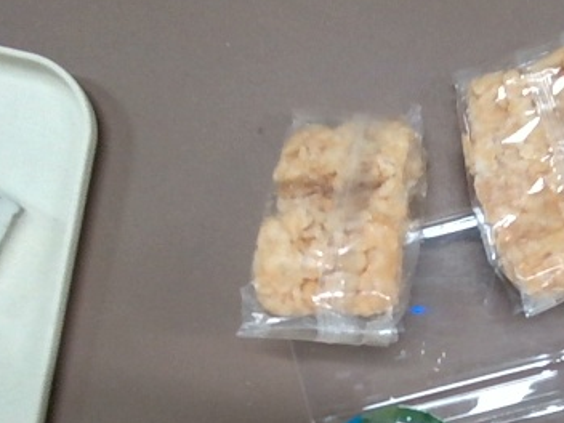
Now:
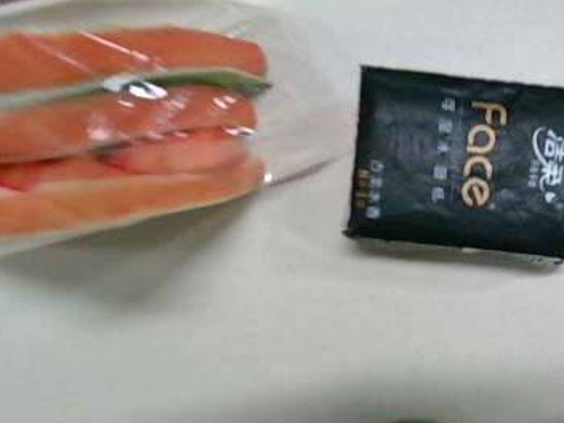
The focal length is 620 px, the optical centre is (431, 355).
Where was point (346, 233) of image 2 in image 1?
out of view
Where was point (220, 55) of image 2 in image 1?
out of view
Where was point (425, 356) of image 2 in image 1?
out of view
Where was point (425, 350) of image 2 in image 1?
out of view
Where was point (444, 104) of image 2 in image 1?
out of view
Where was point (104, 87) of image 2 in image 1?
out of view
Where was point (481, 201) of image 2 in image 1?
out of view
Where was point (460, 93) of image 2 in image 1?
out of view
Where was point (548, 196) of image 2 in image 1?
out of view
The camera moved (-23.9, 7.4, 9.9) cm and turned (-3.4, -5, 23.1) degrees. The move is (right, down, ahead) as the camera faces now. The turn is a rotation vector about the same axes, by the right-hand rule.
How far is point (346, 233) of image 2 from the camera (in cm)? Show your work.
In image 1: out of view, so can't triangulate
Depth ≈ 20.0 cm
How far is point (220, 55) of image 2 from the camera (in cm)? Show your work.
In image 1: out of view, so can't triangulate
Depth ≈ 19.3 cm
